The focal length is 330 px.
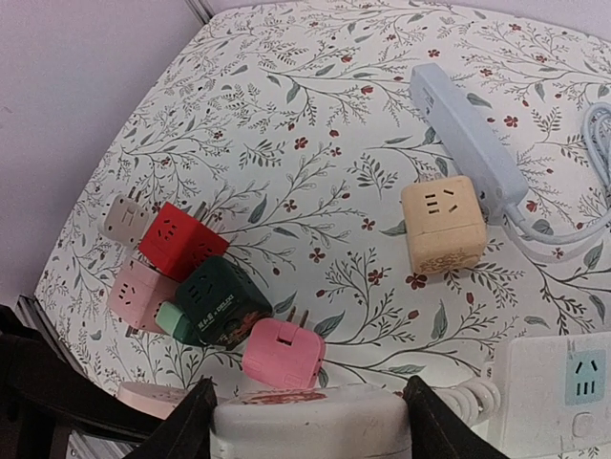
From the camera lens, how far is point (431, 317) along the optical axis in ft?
0.800

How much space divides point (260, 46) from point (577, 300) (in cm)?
54.8

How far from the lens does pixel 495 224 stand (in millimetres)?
255

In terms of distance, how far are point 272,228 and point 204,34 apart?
0.508 m

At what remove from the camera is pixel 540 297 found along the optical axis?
0.217 metres

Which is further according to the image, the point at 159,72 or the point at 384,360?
the point at 159,72

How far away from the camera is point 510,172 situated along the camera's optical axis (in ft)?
0.730

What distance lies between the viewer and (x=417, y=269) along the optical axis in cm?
24.4

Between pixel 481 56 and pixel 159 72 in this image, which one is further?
pixel 159 72

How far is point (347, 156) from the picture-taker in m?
0.333

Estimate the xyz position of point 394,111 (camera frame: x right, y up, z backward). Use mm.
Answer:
(97, 129, -337)

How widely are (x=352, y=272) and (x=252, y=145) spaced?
20.2cm

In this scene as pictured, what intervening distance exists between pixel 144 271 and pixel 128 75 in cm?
48.5

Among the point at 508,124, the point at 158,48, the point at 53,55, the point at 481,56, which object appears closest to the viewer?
the point at 508,124

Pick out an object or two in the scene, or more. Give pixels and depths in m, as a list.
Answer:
- white plug [310,414]: 0.074 m
- pink cube adapter [282,353]: 0.256 m
- table [315,143]: 0.353 m

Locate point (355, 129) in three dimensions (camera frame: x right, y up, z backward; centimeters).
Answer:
(5.3, 10.8, -34.4)

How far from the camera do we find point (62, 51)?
16.03 inches

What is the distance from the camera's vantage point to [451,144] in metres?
0.280
